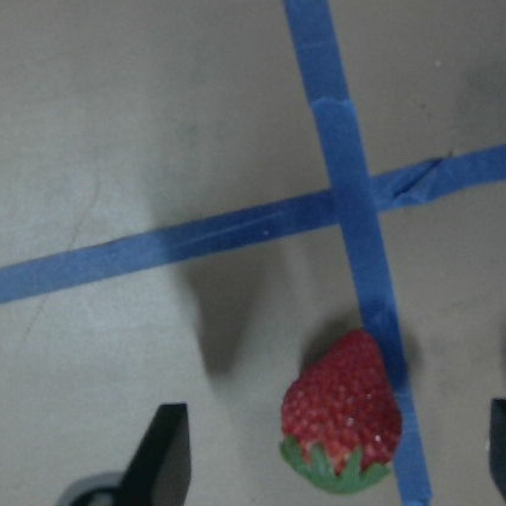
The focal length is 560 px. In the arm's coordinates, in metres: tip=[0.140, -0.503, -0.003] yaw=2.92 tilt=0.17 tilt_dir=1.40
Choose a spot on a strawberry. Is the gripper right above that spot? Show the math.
Strawberry: at (342, 422)
Where the gripper would land: (337, 420)
Error right in the picture ~ 0.000 m
Error up in the picture ~ 0.015 m
Picture right, in the arm's axes = (cos(yaw), sin(yaw)) = (cos(2.92), sin(2.92)) = (-0.976, 0.220)
Picture up, in the arm's axes = (-sin(yaw), cos(yaw)) = (-0.220, -0.976)
Move = error right * picture right + error up * picture up = 0.000 * (-0.976, 0.220) + 0.015 * (-0.220, -0.976) = (-0.003, -0.015) m
Target = tip + move = (0.140, -0.503) + (-0.003, -0.015) = (0.137, -0.518) m
Distance to move = sqrt((-0.003)**2 + (-0.015)**2) = 0.015 m
Lined up (within 0.02 m)? 0.015 < 0.02, so yes
